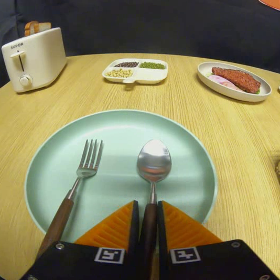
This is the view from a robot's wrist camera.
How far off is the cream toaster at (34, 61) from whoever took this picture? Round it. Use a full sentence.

The cream toaster at (34, 61) lies at roughly 30cm from the camera.

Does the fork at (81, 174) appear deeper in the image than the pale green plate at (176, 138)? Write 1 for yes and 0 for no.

0

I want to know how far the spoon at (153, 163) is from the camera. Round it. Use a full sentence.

The distance between the lens and the spoon at (153, 163) is 19cm.

